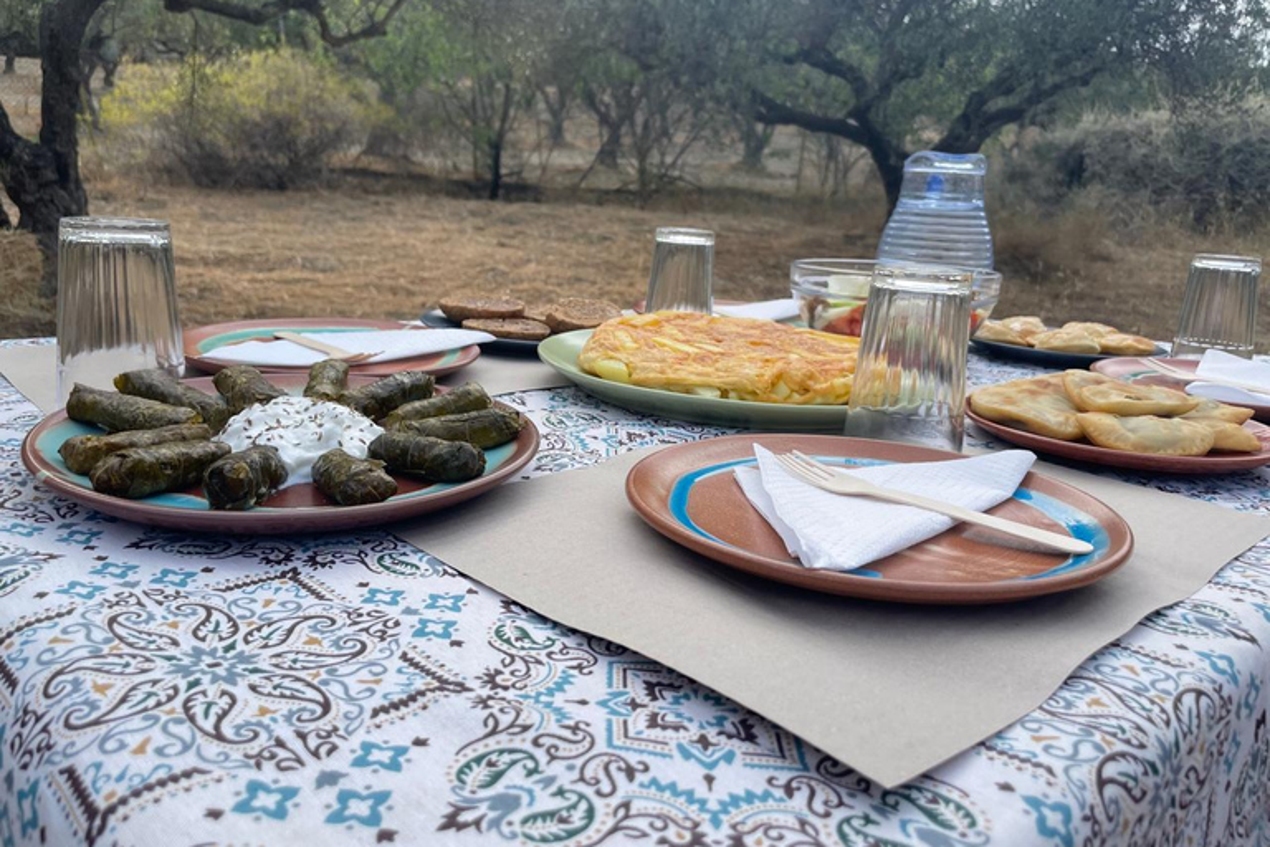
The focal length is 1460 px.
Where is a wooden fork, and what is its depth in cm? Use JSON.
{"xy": [925, 503], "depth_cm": 72.0}
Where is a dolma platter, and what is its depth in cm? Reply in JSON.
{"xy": [280, 503], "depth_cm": 71.7}
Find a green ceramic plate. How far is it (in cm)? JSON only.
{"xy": [687, 402], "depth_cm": 96.8}
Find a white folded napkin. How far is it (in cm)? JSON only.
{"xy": [873, 518], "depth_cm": 70.7}
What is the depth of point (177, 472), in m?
0.71
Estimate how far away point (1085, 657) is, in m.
0.62
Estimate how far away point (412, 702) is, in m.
0.58
